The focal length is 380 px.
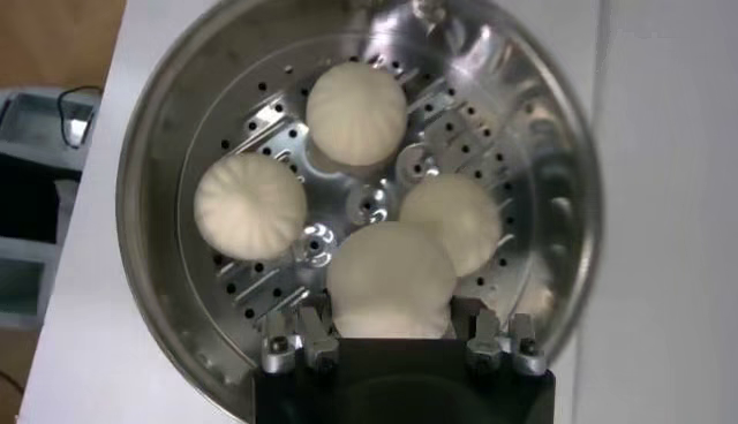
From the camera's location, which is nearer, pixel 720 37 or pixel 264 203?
pixel 264 203

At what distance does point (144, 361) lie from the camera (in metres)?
0.399

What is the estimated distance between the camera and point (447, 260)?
0.232m

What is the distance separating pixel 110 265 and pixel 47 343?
98 mm

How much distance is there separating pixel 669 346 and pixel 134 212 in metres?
0.590

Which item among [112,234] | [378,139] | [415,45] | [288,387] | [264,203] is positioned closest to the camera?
[288,387]

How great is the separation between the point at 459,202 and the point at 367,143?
0.077m

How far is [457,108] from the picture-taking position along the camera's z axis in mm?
313

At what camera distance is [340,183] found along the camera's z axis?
0.970ft

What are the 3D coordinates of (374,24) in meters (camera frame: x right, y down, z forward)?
(0.001, -0.149, 0.298)

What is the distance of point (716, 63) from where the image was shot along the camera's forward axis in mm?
526

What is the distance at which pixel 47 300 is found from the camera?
2.812 feet

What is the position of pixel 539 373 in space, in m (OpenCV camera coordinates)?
(0.064, 0.062, 0.145)

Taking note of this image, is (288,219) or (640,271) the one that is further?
(640,271)

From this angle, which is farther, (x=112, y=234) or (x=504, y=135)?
(x=112, y=234)

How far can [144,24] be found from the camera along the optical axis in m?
0.444

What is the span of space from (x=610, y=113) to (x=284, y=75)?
17.04 inches

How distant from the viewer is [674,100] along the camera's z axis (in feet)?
1.678

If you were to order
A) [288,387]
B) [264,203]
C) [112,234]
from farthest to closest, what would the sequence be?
[112,234], [264,203], [288,387]

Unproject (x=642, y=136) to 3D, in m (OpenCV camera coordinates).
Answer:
(0.360, -0.103, 0.499)

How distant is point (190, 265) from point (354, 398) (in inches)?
7.51

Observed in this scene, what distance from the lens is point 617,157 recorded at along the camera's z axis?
49.0 centimetres

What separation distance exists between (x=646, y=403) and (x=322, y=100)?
51.3cm
